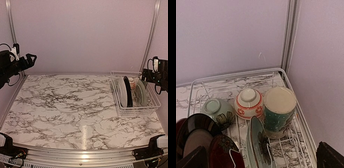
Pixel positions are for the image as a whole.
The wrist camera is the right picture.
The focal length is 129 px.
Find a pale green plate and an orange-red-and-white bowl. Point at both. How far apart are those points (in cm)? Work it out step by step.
Pale green plate: at (259, 148), depth ≈ 20.0 cm
Orange-red-and-white bowl: at (249, 103), depth ≈ 38.3 cm
Offset in the image plane ≈ 6.4 cm
Depth offset = 38.3 - 20.0 = 18.3 cm
Distance = sqrt(offset in the image plane^2 + depth offset^2) = sqrt(6.4^2 + 18.3^2) = 19.4 cm
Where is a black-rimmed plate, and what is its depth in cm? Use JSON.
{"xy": [191, 133], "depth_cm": 19.8}
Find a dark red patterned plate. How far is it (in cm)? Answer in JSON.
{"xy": [223, 159], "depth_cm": 24.5}
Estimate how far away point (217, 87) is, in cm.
52.1
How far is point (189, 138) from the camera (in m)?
0.19
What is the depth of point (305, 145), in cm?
36.4
